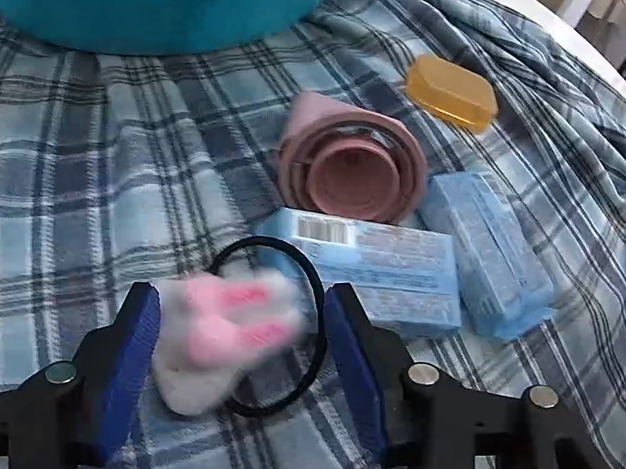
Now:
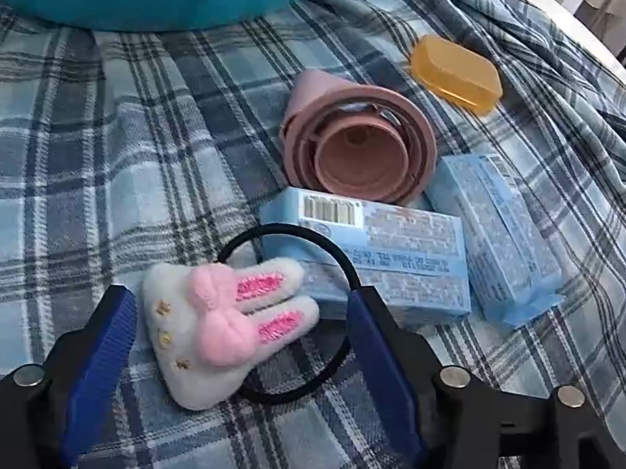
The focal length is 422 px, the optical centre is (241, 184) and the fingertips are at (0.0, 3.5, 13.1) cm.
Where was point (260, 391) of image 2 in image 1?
[253, 403]
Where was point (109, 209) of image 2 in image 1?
[112, 229]
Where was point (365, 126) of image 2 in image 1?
[357, 149]
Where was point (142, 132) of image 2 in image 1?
[144, 155]
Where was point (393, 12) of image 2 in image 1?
[390, 32]
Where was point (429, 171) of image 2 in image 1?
[420, 191]
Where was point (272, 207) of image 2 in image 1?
[267, 227]
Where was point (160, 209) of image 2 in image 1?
[161, 229]
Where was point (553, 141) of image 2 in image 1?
[549, 157]
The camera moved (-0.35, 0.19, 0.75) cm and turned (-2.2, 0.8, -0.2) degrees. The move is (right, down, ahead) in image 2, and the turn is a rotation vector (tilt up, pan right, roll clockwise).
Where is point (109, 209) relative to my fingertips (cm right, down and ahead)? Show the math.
Same point in image 1: (112, 229)
Lens distortion: small
Corrected for the turn = (112, 229) rotated by (2.2, -0.8, 0.2) degrees = (106, 212)
Shift in x = 106 - 109 = -3 px, too small to triangulate
Depth by eye ~ 15.2 cm
Right of the camera ~ -5.0 cm
Down from the camera ~ 0.9 cm
From the fingertips = (right, down, depth) - fingertips = (-5.0, 0.9, 15.2) - (0.0, 3.5, 13.1) = (-5.0, -2.6, 2.1) cm
Would the fingertips close on that exact spot? no
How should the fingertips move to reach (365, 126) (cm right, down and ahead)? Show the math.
Same point in image 1: (357, 149)
Lens distortion: too large to triangulate
Depth by eye ~ 14.7 cm
Right of the camera ~ 4.5 cm
Down from the camera ~ -2.1 cm
From the fingertips = (right, down, depth) - fingertips = (4.5, -2.1, 14.7) - (0.0, 3.5, 13.1) = (4.5, -5.6, 1.6) cm
Would the fingertips close on that exact spot? no
